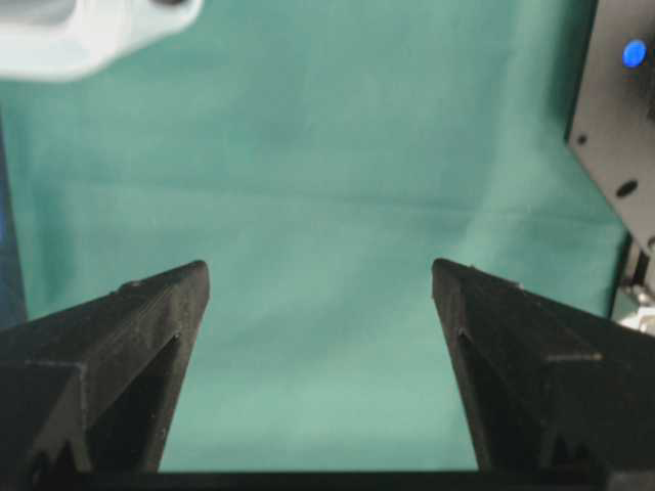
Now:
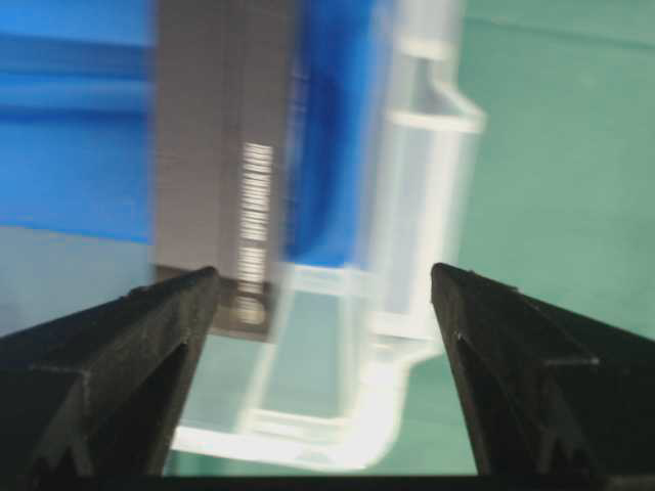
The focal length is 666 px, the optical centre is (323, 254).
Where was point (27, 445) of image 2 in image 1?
on the gripper
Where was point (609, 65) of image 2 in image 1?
out of view
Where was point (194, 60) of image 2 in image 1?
out of view
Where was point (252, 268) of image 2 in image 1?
out of view
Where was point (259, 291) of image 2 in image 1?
out of view
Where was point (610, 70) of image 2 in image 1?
out of view
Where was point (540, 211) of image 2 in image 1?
out of view
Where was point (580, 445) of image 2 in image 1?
on the gripper
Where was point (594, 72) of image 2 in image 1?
out of view
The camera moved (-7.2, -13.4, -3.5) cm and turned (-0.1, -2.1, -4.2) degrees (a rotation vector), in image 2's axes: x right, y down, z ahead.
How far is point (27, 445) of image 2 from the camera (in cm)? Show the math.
In image 1: it moves with the camera, so can't triangulate
Depth ~ 8.0 cm
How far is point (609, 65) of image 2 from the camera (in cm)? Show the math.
In image 1: out of view, so can't triangulate
Depth ~ 34.1 cm
